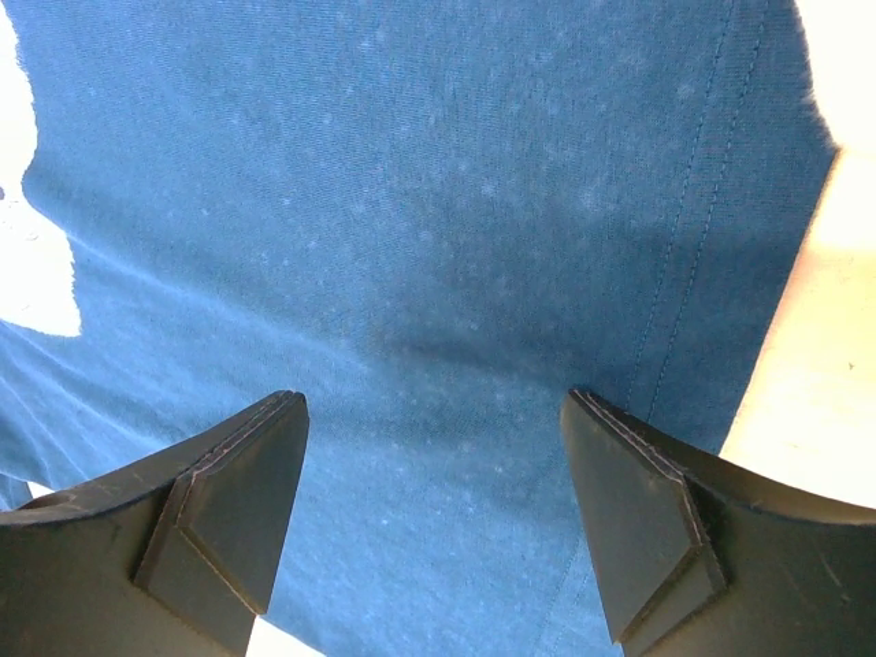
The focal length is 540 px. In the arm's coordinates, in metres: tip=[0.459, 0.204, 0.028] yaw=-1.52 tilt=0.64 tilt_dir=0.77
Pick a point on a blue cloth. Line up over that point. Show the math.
Blue cloth: at (427, 218)
Spot straight below the gripper: (451, 367)
Gap right in the image ≈ -0.009 m
Gap up in the image ≈ 0.046 m
Image right, in the arm's axes = (cos(yaw), sin(yaw)) = (cos(-1.52), sin(-1.52)) = (0.051, -0.999)
Image up, in the arm's axes = (-sin(yaw), cos(yaw)) = (0.999, 0.051)
Move = gap right × image right + gap up × image up = -0.009 × (0.051, -0.999) + 0.046 × (0.999, 0.051) = (0.045, 0.011) m
Target = tip + move = (0.459, 0.204) + (0.045, 0.011) = (0.504, 0.215) m
Length of the move = √(0.045² + 0.011²) = 0.046 m
Already lined up (within 0.02 m)? 0.046 ≥ 0.02, so no
